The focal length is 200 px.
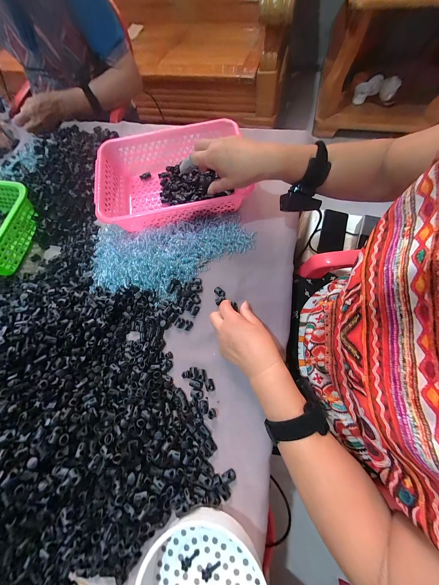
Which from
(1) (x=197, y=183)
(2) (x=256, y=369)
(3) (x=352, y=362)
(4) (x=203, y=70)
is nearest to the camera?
(3) (x=352, y=362)

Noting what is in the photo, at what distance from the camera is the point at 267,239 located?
41.9cm

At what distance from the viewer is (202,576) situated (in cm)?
27.1

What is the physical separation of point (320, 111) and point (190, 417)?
1.53 meters

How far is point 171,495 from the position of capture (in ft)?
0.94

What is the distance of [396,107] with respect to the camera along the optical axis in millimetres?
1065

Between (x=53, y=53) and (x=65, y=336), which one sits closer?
(x=65, y=336)

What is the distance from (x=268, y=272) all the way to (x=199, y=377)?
237 millimetres

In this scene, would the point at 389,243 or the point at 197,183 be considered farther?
the point at 197,183

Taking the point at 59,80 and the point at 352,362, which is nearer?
the point at 352,362

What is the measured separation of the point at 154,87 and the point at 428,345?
1.57 metres

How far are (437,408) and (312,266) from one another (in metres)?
0.34

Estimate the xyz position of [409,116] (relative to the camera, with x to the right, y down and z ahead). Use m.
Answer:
(1.000, -0.924, 1.055)

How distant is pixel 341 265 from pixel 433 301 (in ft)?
0.80

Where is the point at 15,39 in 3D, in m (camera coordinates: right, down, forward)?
(-0.615, -0.763, 0.605)

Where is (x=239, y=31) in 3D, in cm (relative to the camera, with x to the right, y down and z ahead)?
(11.5, -147.1, 113.0)

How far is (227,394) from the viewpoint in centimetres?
33.3

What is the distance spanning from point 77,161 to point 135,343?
1.580 ft

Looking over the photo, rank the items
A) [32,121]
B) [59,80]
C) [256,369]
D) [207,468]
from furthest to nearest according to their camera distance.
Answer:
[59,80], [32,121], [207,468], [256,369]

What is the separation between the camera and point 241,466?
1.001ft

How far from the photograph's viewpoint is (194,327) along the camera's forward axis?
1.253 ft

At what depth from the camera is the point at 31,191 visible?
463mm

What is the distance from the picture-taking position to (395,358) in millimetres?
200
